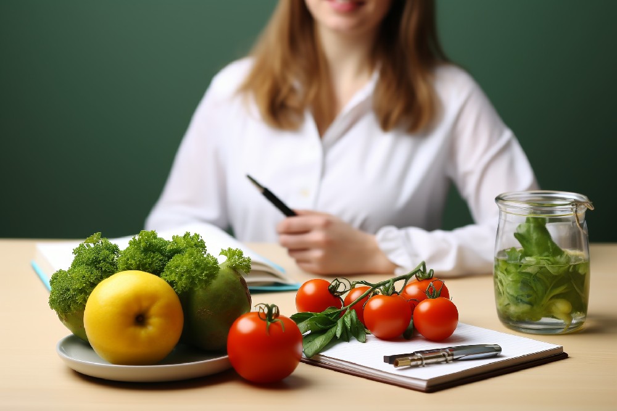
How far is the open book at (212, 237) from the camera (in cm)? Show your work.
Endpoints: (31, 265), (285, 270)
Physical size ≈ 28.7 cm
Size in pixels = sqrt((285 - 31)^2 + (270 - 265)^2) = 254 px
Focal length ≈ 1310 px
Depth = focal length * physical size / size in pixels = 1310 * 28.7 / 254 = 148.0 cm
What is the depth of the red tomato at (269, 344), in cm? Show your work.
Endpoints: (264, 303), (264, 383)
Physical size ≈ 6.5 cm
Size in pixels = 383 - 303 = 80 px
Depth = focal length * physical size / size in pixels = 1310 * 6.5 / 80 = 106.4 cm
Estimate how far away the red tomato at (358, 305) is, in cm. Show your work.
Endpoints: (369, 286), (360, 321)
Physical size ≈ 3.3 cm
Size in pixels = sqrt((369 - 360)^2 + (321 - 286)^2) = 36 px
Depth = focal length * physical size / size in pixels = 1310 * 3.3 / 36 = 120.1 cm
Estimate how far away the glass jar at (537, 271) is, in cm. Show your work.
Endpoints: (543, 190), (543, 334)
Physical size ≈ 13.4 cm
Size in pixels = 334 - 190 = 144 px
Depth = focal length * physical size / size in pixels = 1310 * 13.4 / 144 = 121.9 cm
